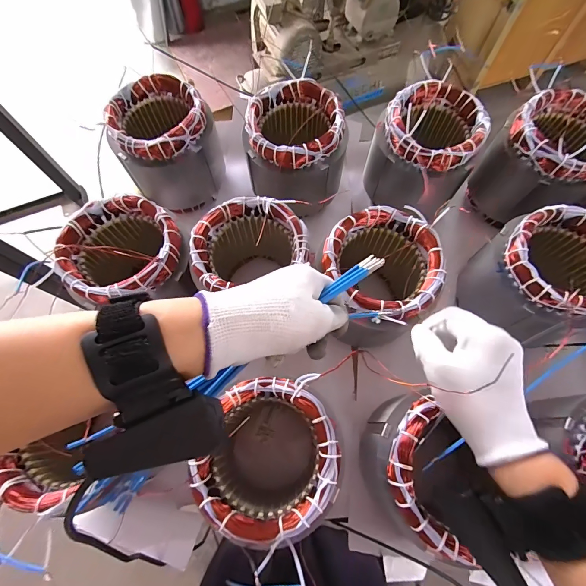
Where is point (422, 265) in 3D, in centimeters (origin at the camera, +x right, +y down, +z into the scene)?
(16.0, -3.4, 39.6)

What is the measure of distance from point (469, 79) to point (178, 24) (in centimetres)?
183.3

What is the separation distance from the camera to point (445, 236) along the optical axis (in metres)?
0.54

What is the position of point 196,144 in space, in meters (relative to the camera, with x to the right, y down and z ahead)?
(-0.144, -0.222, 0.477)

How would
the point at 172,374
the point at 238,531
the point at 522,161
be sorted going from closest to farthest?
1. the point at 172,374
2. the point at 238,531
3. the point at 522,161

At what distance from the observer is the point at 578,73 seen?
1.92m

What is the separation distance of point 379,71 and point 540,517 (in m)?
1.72

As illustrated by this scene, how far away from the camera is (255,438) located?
44.8cm

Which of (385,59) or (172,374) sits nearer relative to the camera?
(172,374)

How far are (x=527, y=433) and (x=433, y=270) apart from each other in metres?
0.19

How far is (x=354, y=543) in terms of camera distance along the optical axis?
0.38 metres

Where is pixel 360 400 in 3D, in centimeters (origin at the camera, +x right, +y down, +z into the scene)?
(9.7, 15.6, 46.4)

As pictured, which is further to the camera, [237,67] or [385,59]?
[237,67]

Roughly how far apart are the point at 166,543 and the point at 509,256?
533mm

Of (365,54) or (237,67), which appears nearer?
(365,54)

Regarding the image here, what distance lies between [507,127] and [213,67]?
1.94 meters

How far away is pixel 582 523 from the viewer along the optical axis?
0.19 m

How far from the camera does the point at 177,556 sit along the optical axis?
1.242 feet

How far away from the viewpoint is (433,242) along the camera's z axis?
376mm

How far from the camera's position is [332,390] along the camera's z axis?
471mm

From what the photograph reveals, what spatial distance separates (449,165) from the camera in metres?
0.44

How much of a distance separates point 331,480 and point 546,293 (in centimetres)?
30.6

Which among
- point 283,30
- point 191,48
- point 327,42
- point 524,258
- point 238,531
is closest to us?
point 238,531
